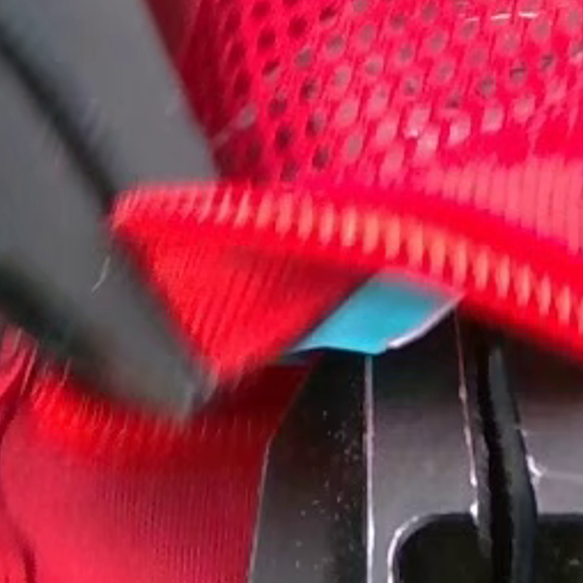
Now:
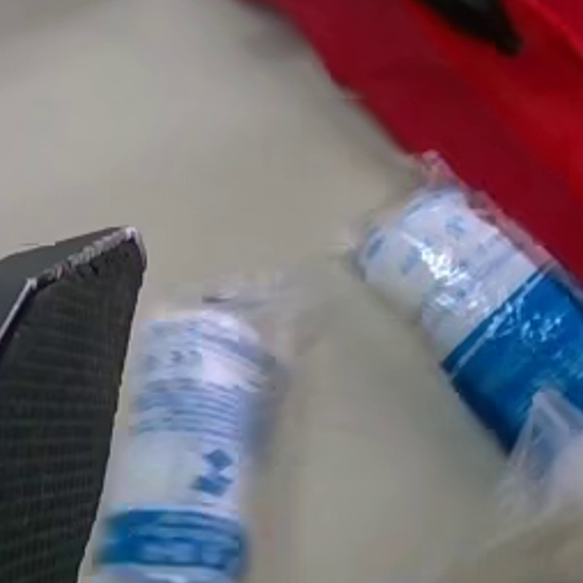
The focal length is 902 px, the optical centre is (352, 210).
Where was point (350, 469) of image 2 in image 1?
out of view
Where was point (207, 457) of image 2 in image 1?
out of view
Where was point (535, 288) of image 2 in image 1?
out of view
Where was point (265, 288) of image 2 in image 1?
out of view
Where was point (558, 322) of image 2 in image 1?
out of view
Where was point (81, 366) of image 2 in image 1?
on the gripper
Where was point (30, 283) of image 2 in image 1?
on the gripper
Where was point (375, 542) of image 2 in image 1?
out of view
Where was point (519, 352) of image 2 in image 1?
out of view
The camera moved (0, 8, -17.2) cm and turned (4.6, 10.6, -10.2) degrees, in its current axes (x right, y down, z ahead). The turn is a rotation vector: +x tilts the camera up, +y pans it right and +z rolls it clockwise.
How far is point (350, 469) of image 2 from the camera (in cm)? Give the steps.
In image 1: out of view, so can't triangulate
Depth ≈ 20.7 cm
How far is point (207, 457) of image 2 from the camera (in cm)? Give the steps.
In image 1: out of view, so can't triangulate
Depth ≈ 18.6 cm
